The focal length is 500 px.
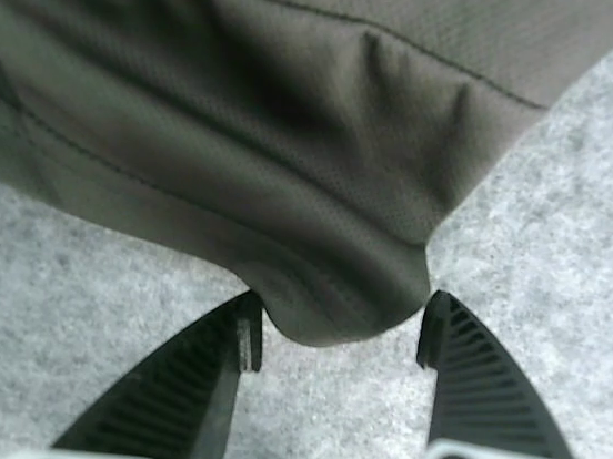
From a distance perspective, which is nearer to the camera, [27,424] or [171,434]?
[171,434]

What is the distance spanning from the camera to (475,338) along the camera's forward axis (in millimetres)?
108

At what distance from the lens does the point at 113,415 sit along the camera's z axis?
0.283 feet

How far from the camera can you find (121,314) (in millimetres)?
138

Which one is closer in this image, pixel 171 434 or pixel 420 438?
pixel 171 434

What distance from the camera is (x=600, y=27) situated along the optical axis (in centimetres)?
11.3

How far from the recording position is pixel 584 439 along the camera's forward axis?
14.0 centimetres

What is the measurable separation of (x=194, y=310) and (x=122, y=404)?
2.00 inches

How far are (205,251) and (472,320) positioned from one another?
0.07m

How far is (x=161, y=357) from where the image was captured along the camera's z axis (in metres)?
0.10

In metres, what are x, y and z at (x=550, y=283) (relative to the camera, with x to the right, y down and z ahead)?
(0.062, 0.014, 0.128)

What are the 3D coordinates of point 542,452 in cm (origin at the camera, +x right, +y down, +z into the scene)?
(3.6, 3.4, 7.8)

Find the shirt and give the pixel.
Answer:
[295,120]

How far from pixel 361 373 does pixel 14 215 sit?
0.339 feet

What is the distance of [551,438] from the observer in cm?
8.1

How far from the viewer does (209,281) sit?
0.13 metres

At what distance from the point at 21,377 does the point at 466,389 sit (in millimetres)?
122
